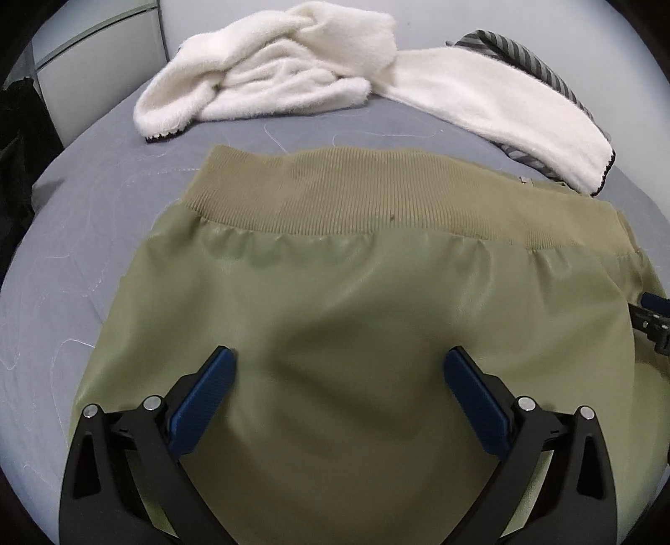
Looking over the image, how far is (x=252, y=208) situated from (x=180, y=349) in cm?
8.1

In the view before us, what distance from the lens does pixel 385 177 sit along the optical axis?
5.59 inches

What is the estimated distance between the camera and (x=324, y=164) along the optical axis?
14.7 cm

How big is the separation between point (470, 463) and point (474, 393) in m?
0.038

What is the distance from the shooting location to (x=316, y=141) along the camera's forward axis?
0.205 m

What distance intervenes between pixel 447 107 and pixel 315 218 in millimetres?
271

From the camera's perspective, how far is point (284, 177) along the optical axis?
5.66 inches

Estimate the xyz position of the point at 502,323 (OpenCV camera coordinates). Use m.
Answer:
(0.079, 0.022, 0.103)

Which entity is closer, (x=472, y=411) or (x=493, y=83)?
(x=472, y=411)

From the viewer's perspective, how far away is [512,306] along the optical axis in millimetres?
106

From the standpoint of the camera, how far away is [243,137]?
209 millimetres

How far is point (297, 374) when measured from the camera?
9.8 cm

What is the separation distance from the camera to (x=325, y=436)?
86 mm

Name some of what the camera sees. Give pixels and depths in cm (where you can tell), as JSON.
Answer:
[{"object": "olive-green jacket", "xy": [335, 294], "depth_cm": 11.1}, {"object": "ribbed knit hem", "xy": [356, 197], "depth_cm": 13.6}, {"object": "fluffy white garment", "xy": [268, 80], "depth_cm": 21.4}, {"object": "white cabinet", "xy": [96, 55]}]

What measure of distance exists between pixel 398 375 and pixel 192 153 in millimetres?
249

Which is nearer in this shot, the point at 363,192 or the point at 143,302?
the point at 143,302

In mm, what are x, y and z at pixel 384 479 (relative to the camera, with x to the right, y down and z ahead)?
(19, 80, 78)
